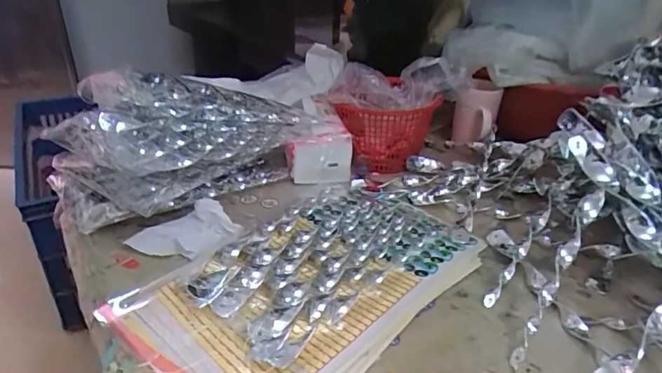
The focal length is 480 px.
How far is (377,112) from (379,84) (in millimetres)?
58

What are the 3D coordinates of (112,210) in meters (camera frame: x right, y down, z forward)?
(-0.294, 0.033, 0.642)

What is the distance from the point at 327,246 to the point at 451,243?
0.162m

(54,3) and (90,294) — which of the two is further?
(54,3)

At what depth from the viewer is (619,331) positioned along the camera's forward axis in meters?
0.492

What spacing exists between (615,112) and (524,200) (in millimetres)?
245

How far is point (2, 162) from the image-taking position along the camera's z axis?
205.3cm

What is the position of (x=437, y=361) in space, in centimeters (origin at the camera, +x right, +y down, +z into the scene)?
(10.2, 16.8, 45.8)

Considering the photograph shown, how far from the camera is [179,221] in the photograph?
0.659 metres

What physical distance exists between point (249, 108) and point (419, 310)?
0.387 m

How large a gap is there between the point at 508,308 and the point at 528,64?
0.583 metres

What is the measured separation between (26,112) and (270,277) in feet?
5.418

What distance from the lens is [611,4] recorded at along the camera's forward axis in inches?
36.36

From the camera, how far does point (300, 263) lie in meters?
0.560

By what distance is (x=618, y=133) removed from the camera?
1.770 ft

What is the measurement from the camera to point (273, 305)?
1.630 feet

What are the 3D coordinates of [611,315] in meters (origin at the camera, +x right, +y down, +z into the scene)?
(0.298, 0.137, 0.506)

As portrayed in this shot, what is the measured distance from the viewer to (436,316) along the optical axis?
0.512 metres

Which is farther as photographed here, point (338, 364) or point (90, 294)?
point (90, 294)

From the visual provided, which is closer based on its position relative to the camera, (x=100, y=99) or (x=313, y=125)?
(x=100, y=99)

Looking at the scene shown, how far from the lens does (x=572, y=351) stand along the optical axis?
0.466 meters

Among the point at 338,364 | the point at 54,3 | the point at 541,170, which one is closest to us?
the point at 338,364

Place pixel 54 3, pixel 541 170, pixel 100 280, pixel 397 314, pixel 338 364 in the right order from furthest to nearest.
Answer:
pixel 54 3 → pixel 541 170 → pixel 100 280 → pixel 397 314 → pixel 338 364
